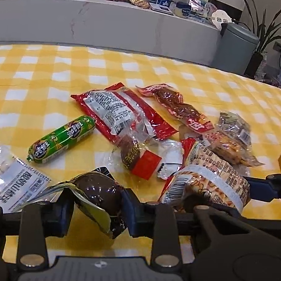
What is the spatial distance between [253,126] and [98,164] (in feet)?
0.988

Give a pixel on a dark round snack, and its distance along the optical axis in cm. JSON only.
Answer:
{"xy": [97, 195], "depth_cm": 13.6}

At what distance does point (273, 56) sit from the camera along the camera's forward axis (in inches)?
75.62

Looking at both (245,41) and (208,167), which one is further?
(245,41)

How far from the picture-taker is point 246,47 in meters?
1.298

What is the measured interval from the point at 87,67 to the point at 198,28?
1.295m

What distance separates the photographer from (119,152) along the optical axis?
0.852ft

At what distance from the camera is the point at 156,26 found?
4.459ft

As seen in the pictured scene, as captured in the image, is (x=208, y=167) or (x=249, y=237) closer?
(x=249, y=237)

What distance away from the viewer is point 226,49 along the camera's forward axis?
1.386 metres

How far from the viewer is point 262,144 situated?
359mm

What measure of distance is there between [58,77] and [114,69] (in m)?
0.106

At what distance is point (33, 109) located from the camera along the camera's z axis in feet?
0.890

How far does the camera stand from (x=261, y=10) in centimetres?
156.5

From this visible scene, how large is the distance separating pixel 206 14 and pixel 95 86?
4.852ft

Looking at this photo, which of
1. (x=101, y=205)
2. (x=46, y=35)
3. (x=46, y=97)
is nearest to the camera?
(x=101, y=205)

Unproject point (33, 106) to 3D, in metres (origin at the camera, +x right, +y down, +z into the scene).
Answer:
(-0.139, -0.045, 0.275)

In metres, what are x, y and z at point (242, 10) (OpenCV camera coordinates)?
(0.902, -1.059, 1.571)
